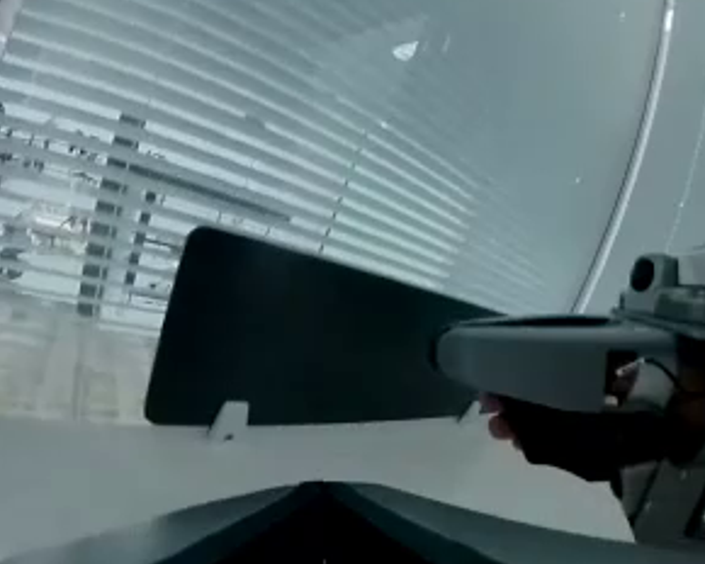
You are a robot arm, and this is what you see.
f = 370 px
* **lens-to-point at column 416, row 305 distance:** 521 mm
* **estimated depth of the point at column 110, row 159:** 301 mm
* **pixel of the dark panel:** column 300, row 336
